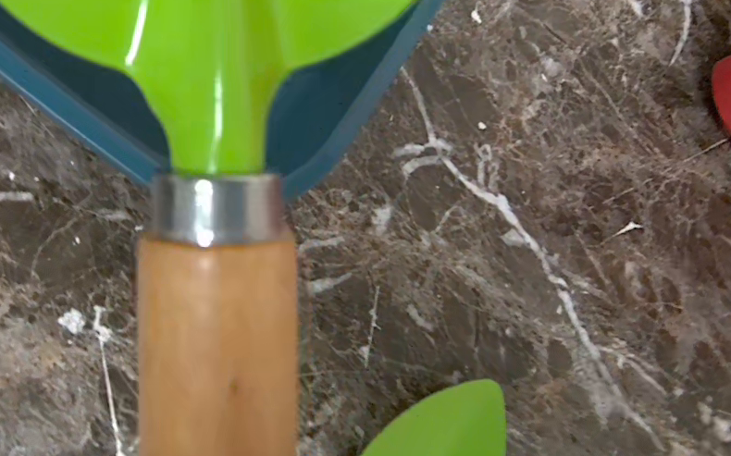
* **camera depth of the spot at pixel (x=639, y=338):** 38 cm.
* **the spot at pixel (x=555, y=23) distance to camera:** 38 cm.
* **the spot at pixel (x=638, y=293) z-depth:** 38 cm.
* **the spot at pixel (x=130, y=215) depth (from camera):** 25 cm.
